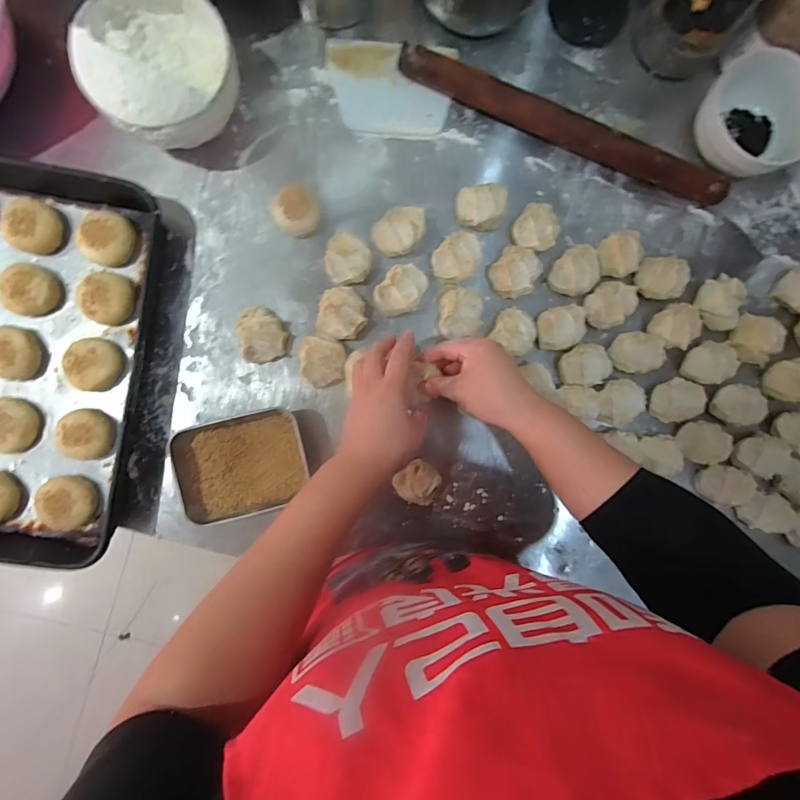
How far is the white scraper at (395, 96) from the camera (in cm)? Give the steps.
Endpoints: (336, 99), (450, 99)
Physical span ≈ 13.6 cm
Apparent span = 450 − 336 = 114 px
Focal length ≈ 430 px
Depth = focal length × physical span / apparent span = 430 × 13.6 / 114 = 51.3 cm
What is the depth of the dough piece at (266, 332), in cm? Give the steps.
Endpoints: (261, 307), (261, 364)
Physical span ≈ 6.4 cm
Apparent span = 364 − 307 = 57 px
Depth = focal length × physical span / apparent span = 430 × 6.4 / 57 = 48.3 cm
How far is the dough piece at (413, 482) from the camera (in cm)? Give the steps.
Endpoints: (401, 499), (437, 470)
Physical span ≈ 5.3 cm
Apparent span = √((437 − 401)² + (499 − 470)²) = 46 px
Depth = focal length × physical span / apparent span = 430 × 5.3 / 46 = 49.5 cm
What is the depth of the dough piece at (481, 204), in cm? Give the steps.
Endpoints: (455, 207), (506, 207)
Physical span ≈ 6.0 cm
Apparent span = 506 − 455 = 51 px
Depth = focal length × physical span / apparent span = 430 × 6.0 / 51 = 50.6 cm
